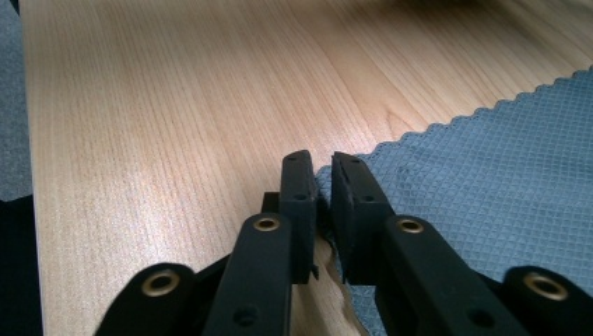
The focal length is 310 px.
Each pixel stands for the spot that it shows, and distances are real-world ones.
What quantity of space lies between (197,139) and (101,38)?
0.249 feet

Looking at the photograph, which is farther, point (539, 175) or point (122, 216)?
point (539, 175)

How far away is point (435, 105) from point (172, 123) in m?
0.117

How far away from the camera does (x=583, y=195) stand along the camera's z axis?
124 millimetres

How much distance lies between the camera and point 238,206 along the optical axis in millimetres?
110

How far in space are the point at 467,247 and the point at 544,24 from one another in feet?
0.515

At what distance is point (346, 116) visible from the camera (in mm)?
133

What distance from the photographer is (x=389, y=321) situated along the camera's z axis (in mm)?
65

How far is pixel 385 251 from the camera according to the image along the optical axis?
0.066 m

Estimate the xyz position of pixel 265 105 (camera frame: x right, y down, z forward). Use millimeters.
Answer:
(-13, -27, 132)

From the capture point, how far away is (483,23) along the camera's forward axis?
17.3 centimetres

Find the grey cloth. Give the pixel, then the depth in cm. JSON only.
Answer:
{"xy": [491, 184], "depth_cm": 12.3}

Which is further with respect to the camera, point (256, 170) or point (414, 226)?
point (256, 170)

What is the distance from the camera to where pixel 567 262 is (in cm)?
11.0

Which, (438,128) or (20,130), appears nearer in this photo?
(438,128)

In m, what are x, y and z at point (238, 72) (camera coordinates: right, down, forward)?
(-0.027, -0.044, 0.140)

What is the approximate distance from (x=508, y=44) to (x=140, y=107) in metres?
0.191

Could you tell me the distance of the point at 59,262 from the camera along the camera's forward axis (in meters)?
0.096
